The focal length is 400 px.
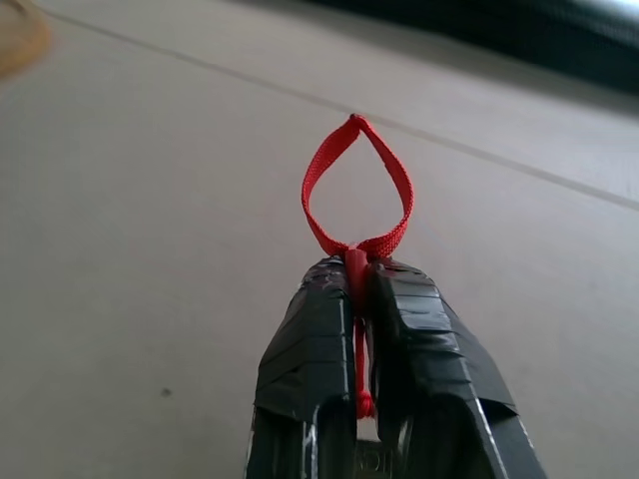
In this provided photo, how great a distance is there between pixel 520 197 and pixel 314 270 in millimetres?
202

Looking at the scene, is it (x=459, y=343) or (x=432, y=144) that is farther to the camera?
(x=432, y=144)

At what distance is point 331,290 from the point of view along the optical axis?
72 mm

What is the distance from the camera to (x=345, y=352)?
60 mm

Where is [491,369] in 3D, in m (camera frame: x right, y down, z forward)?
(0.027, 0.020, 0.060)

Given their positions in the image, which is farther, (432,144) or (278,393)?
(432,144)

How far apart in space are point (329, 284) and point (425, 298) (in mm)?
18

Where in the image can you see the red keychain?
(355, 195)

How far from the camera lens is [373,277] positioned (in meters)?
0.080

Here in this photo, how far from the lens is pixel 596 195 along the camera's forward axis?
0.818 ft

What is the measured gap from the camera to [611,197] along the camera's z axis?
250 mm

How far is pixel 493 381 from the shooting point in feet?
0.191

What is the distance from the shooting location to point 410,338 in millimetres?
62

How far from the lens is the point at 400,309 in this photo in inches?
2.61

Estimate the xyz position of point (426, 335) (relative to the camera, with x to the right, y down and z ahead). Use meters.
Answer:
(0.018, 0.015, 0.062)

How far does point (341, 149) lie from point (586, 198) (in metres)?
0.215

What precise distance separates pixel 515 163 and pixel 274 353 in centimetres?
25.1
